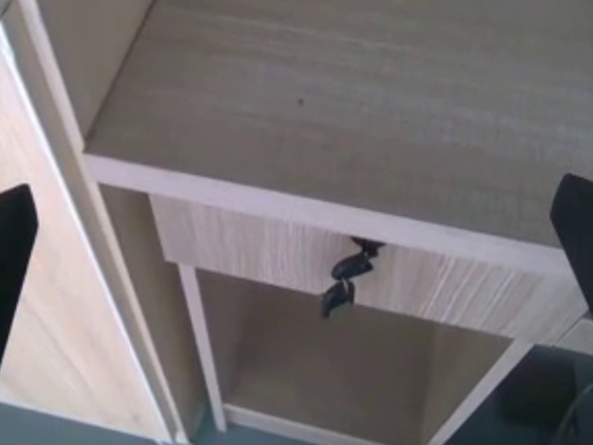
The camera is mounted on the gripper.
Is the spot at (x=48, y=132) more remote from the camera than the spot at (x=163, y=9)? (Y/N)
N.

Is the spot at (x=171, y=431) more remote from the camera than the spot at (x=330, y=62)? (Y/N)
Y.

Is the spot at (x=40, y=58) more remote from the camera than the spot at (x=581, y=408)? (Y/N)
N.

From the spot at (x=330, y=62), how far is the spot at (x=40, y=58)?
Roughly 18.7 centimetres.

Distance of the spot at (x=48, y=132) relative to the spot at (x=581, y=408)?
Roughly 95.6 centimetres.

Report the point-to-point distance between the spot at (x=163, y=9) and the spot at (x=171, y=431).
Roughly 59.8 centimetres.

